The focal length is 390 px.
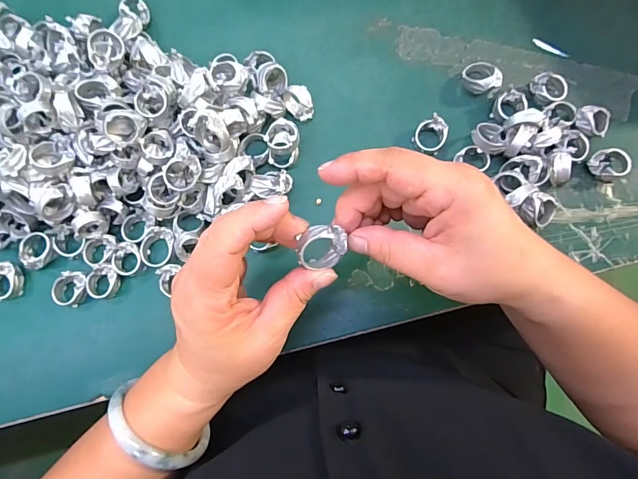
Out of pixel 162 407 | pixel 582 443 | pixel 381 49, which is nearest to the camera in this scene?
pixel 582 443

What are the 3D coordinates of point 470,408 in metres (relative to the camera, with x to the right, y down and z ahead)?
(0.086, 0.096, 0.220)

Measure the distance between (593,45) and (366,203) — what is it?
28.1 cm

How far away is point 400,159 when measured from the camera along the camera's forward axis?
7.64 inches

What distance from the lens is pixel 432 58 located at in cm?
34.3

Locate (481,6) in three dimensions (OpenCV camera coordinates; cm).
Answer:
(14.4, -20.5, 34.9)

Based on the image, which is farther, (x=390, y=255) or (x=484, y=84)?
(x=484, y=84)

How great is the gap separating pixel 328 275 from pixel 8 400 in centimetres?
28.0

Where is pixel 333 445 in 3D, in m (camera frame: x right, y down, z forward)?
(0.008, 0.105, 0.198)

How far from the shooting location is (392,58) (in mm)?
345

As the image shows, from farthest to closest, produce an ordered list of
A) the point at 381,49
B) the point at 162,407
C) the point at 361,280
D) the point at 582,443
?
the point at 381,49 > the point at 361,280 > the point at 162,407 > the point at 582,443

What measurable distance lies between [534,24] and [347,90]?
174mm

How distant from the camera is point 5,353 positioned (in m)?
0.311

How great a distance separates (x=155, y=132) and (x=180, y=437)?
0.712ft

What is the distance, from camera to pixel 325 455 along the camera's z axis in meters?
0.193

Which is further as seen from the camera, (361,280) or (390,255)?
(361,280)

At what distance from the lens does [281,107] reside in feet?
1.062

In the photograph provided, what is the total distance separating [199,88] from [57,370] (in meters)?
0.243

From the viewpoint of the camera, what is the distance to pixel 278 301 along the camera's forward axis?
21.7 centimetres

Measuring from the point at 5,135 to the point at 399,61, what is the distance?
1.018 ft

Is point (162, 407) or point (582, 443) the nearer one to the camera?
point (582, 443)

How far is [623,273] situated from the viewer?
3.353 feet

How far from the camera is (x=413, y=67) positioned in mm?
342
